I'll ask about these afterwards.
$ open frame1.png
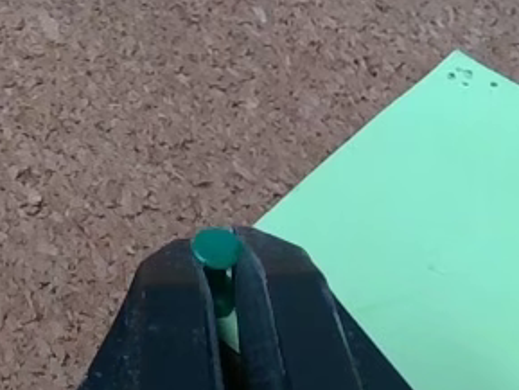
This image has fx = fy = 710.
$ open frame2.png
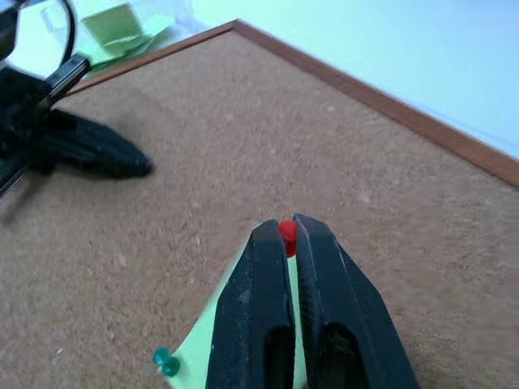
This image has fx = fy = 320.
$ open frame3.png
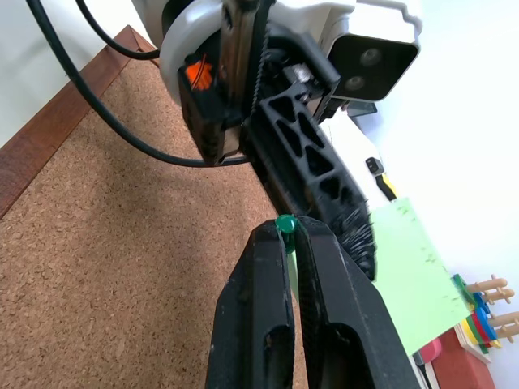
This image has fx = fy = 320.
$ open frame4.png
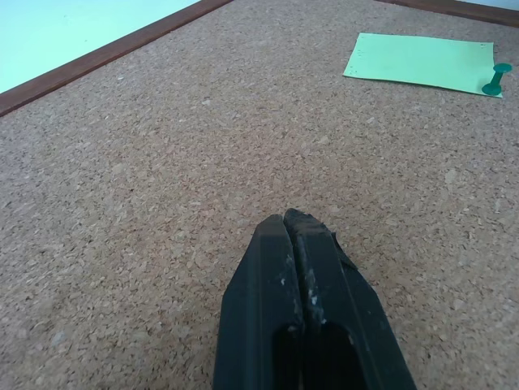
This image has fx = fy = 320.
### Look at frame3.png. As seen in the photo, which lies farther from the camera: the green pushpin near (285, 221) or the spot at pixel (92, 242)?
The spot at pixel (92, 242).

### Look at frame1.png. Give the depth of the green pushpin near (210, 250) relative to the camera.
3.7 inches.

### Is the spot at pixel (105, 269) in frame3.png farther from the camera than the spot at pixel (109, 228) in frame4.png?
Yep.

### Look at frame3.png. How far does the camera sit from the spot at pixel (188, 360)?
6.4 inches.

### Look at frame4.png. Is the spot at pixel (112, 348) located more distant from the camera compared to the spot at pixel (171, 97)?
Nope.

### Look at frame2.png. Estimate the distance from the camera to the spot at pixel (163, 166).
8.4 inches.

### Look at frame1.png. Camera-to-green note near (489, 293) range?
4.4 inches.

